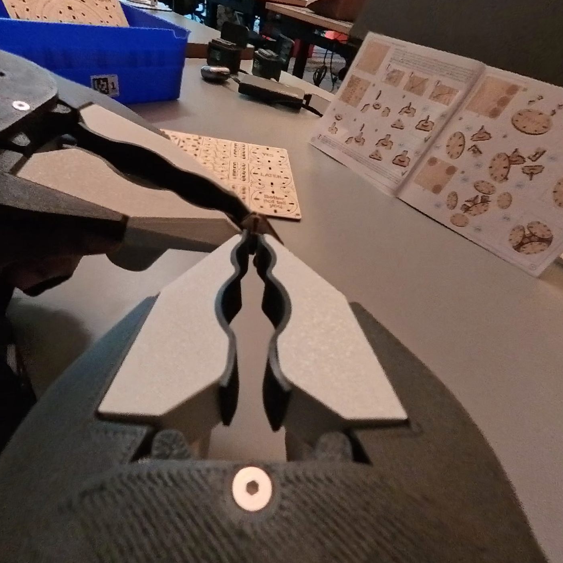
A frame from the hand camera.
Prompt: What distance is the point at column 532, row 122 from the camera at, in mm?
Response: The distance from the camera to the point at column 532, row 122 is 364 mm.

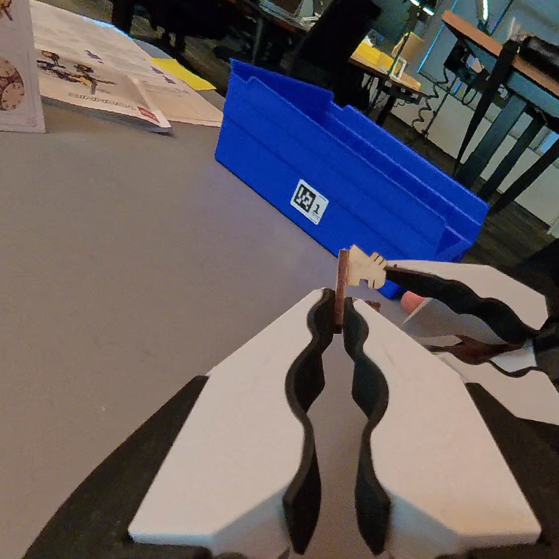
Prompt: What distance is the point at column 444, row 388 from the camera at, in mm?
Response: The distance from the camera to the point at column 444, row 388 is 86 mm.

